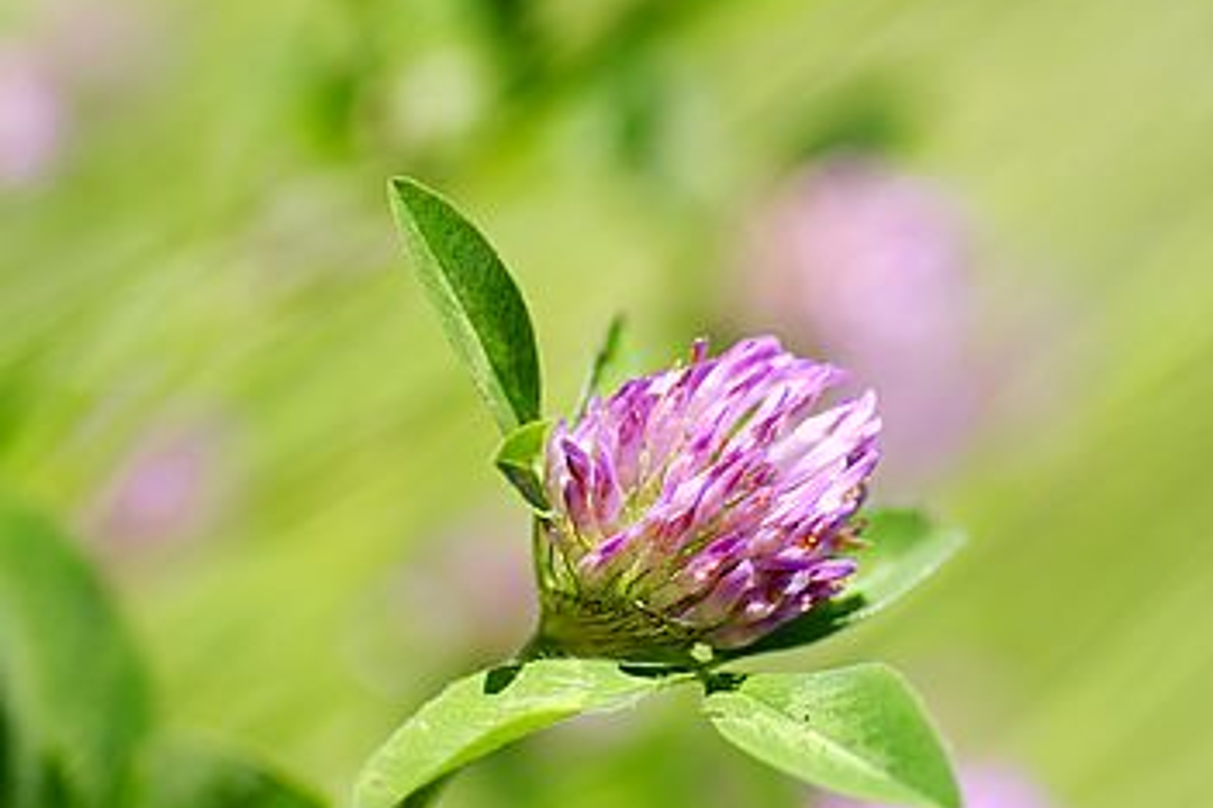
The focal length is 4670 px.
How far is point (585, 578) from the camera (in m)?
0.34
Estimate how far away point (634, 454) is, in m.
0.34
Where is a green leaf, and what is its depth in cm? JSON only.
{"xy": [489, 723], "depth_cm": 31.8}
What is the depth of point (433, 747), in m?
0.32
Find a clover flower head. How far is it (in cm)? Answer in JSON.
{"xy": [703, 502], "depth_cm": 34.0}
